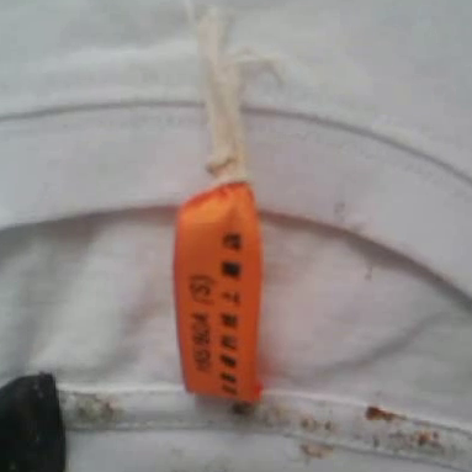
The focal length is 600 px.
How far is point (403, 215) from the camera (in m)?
0.116
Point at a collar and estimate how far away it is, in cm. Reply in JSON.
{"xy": [417, 184], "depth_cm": 11.4}
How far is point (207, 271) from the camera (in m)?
0.107
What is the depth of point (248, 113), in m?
0.109
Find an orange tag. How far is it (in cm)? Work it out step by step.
Location: (223, 293)
Edge pixels: (175, 292), (260, 292)
Span in pixels = 260 - 175 = 85 px
Physical span ~ 1.6 cm
Distance from the camera = focal length * physical span / span in pixels = 600 * 1.6 / 85 = 11.3 cm
